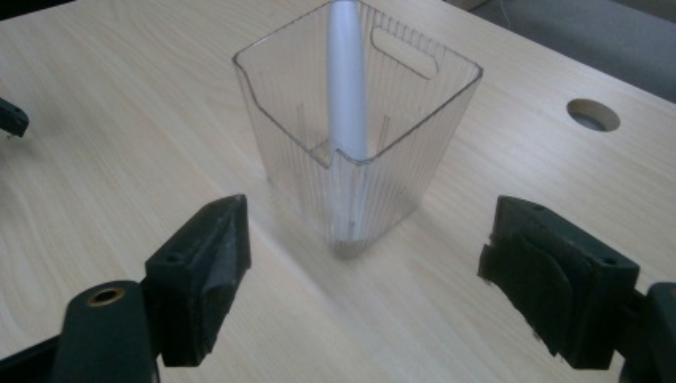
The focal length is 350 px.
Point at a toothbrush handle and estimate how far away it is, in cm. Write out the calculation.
Pixel: (348, 78)
Endpoints: (327, 79), (365, 79)
Apparent size = 365 - 327 = 38 px
Actual size ≈ 2.3 cm
Depth = focal length * actual size / apparent size = 350 * 2.3 / 38 = 21.2 cm
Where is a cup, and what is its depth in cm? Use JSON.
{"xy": [295, 150], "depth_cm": 18.9}
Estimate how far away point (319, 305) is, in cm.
21.8
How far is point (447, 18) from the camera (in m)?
0.440
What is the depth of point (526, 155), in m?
0.301
